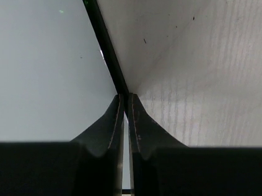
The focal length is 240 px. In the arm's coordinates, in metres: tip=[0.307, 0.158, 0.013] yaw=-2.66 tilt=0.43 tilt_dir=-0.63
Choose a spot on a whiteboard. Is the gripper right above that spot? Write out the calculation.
Whiteboard: pixel (3, 32)
Spot straight below the gripper: (128, 95)
Gap right in the image ≈ -0.078 m
Gap up in the image ≈ 0.038 m
Image right, in the arm's axes = (cos(yaw), sin(yaw)) = (cos(-2.66), sin(-2.66)) = (-0.886, -0.463)
Image up, in the arm's axes = (-sin(yaw), cos(yaw)) = (0.463, -0.886)
Move = gap right × image right + gap up × image up = -0.078 × (-0.886, -0.463) + 0.038 × (0.463, -0.886) = (0.087, 0.002) m
Target = tip + move = (0.307, 0.158) + (0.087, 0.002) = (0.394, 0.160) m
Distance to move = √(0.087² + 0.002²) = 0.087 m
Lined up (within 0.02 m)? 0.087 ≥ 0.02, so no
